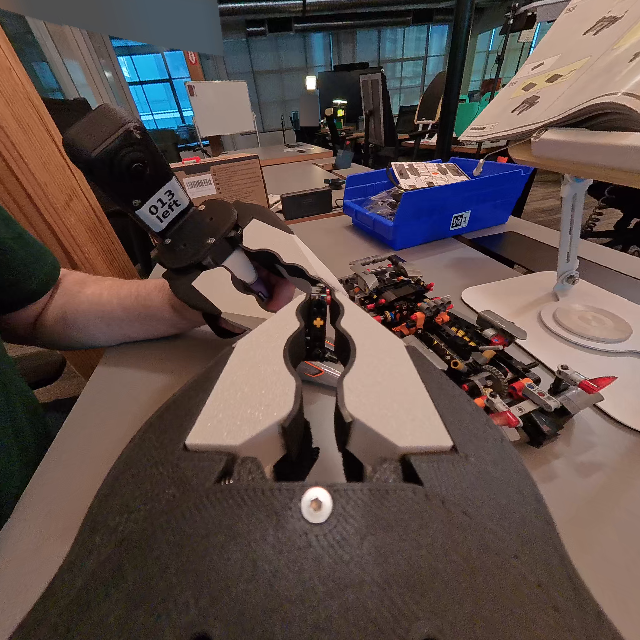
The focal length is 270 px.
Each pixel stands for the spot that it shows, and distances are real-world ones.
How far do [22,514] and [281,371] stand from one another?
266mm

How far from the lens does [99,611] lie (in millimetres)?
38

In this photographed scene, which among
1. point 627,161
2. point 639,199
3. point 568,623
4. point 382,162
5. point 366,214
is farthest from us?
point 382,162

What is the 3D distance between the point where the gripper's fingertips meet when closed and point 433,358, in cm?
12.0

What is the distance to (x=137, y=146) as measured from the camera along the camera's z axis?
0.163 m

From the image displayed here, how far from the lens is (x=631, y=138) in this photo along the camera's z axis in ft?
0.615

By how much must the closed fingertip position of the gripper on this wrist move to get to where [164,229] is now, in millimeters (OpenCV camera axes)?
(-127, -58, 66)

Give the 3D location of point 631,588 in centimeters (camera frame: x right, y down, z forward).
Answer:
(16.2, 14.0, 14.0)

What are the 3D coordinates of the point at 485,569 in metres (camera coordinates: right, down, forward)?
(0.026, 0.039, 0.042)

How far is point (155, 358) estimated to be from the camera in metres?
0.320

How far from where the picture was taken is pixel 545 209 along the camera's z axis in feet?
8.444

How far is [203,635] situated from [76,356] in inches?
31.83

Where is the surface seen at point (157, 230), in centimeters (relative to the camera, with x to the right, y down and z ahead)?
(-12.9, -7.2, 21.4)

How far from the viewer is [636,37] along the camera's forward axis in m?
0.223

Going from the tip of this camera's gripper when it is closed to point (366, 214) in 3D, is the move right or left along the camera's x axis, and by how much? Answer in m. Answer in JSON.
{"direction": "right", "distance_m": 0.091}

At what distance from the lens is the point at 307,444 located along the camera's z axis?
0.217 metres

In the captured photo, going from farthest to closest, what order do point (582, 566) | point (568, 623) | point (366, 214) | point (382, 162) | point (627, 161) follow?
point (382, 162), point (366, 214), point (627, 161), point (582, 566), point (568, 623)

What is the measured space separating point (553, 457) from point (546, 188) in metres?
4.021

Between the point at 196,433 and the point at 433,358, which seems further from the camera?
the point at 433,358

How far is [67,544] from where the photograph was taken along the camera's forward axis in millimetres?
179

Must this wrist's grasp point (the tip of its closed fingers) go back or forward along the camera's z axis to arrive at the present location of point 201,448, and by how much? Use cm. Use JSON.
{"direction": "back", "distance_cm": 8.9}

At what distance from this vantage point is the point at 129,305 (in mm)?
313

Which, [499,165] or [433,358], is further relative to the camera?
[499,165]

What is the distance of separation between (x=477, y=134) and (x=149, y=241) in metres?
0.955

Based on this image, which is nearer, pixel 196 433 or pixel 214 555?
pixel 214 555

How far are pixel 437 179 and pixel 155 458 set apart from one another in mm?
690

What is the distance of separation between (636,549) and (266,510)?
235 mm
